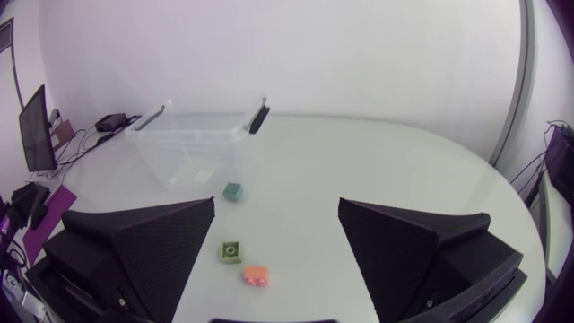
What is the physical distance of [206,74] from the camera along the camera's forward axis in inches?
27.70

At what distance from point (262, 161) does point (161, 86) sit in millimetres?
639

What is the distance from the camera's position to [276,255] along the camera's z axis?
306 millimetres

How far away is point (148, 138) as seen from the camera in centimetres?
31.9

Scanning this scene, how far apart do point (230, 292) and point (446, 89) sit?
83.5 centimetres

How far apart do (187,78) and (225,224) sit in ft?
2.06

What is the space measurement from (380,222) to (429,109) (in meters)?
0.74

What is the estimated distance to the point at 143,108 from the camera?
2.869ft

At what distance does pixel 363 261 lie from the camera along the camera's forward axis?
0.07 m

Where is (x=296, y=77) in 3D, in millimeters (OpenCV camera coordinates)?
(58, -244, 645)

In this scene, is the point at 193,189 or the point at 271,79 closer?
the point at 193,189

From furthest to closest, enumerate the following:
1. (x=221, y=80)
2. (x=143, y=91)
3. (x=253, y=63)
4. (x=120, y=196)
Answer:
(x=143, y=91), (x=221, y=80), (x=253, y=63), (x=120, y=196)

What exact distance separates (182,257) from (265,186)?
37.8cm

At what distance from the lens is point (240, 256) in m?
0.29

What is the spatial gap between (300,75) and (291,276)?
1.889 ft

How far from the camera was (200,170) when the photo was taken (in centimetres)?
36.9

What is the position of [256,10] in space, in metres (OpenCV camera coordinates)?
(-0.069, -0.445, 0.531)

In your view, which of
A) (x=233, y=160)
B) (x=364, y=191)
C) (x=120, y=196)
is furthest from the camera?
(x=120, y=196)

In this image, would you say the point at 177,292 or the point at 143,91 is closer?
the point at 177,292

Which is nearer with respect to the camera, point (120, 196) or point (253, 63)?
point (120, 196)

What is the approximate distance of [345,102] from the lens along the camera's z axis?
2.146 ft

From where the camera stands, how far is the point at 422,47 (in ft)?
1.53

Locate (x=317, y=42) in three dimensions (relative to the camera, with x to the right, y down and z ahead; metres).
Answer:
(0.118, -0.335, 0.560)
